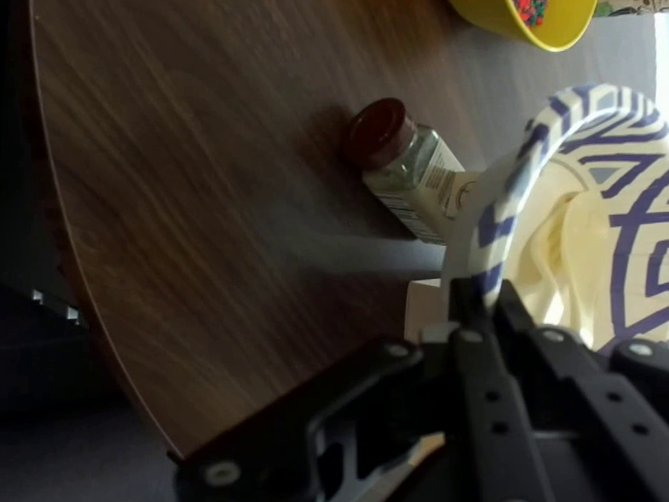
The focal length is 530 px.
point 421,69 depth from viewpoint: 14.1 inches
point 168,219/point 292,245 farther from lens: point 292,245
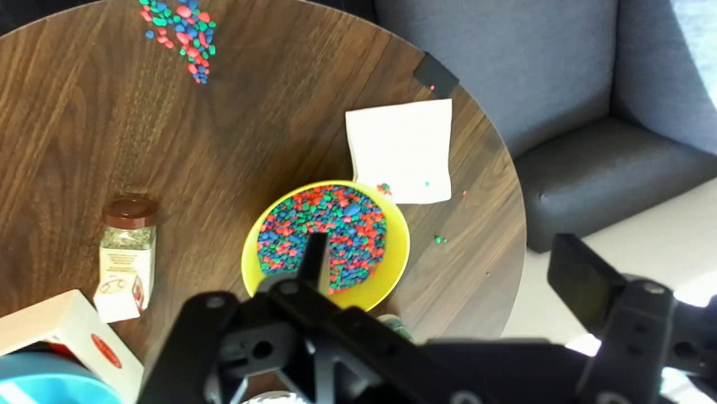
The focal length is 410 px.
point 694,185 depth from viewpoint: 52.8 inches
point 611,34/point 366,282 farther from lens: point 611,34
